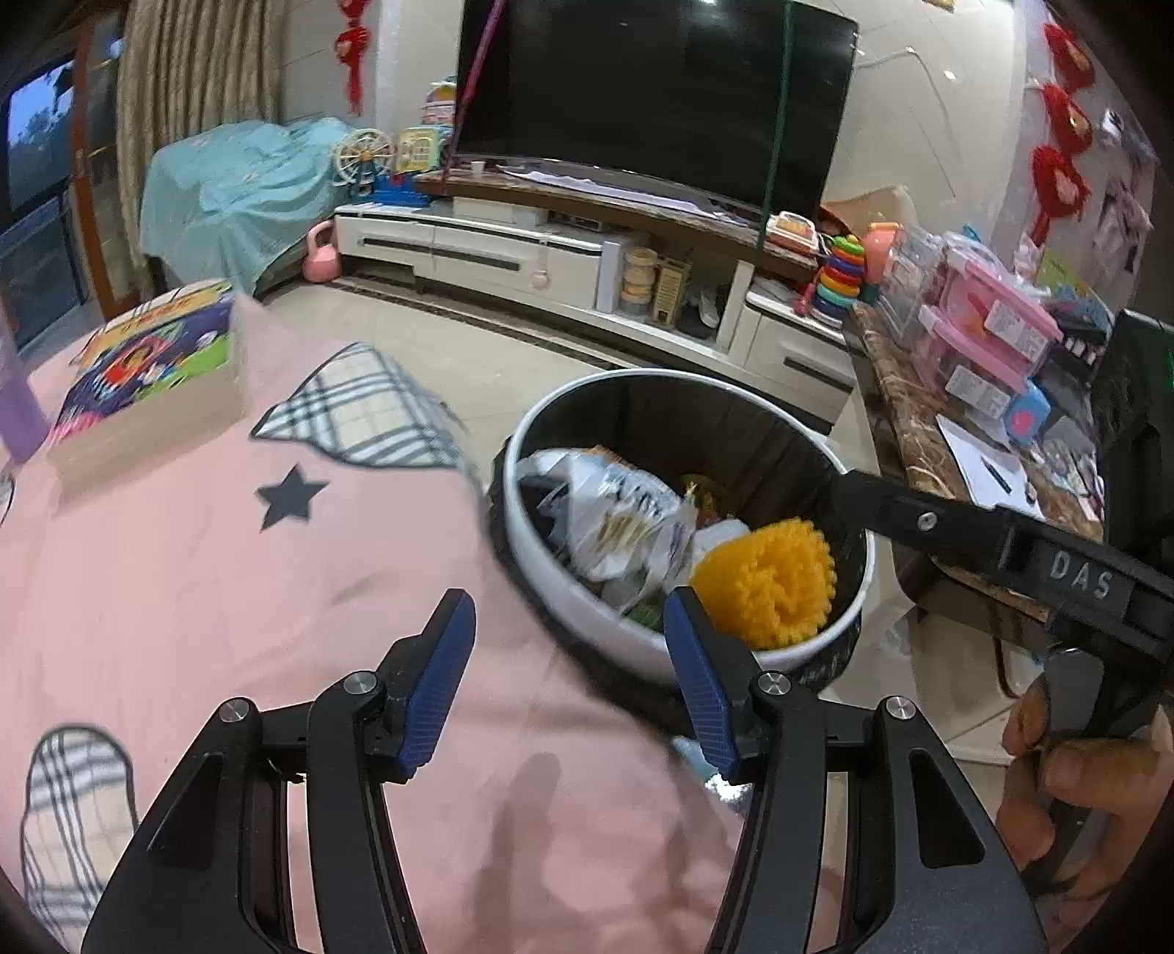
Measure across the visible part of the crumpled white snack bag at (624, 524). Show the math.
Actual span ≈ 5.9 cm
Edges: (571, 449), (664, 582)
Span in pixels = √((664 - 571)² + (582 - 449)²) = 162 px
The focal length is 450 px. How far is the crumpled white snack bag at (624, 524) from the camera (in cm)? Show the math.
Distance from the camera = focal length × actual span / span in pixels = 450 × 5.9 / 162 = 16.4 cm
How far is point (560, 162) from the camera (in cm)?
116.2
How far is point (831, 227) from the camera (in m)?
0.933
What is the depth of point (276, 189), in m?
1.193
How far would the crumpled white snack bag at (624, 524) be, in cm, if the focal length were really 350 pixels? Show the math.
Distance from the camera = focal length × actual span / span in pixels = 350 × 5.9 / 162 = 12.7 cm
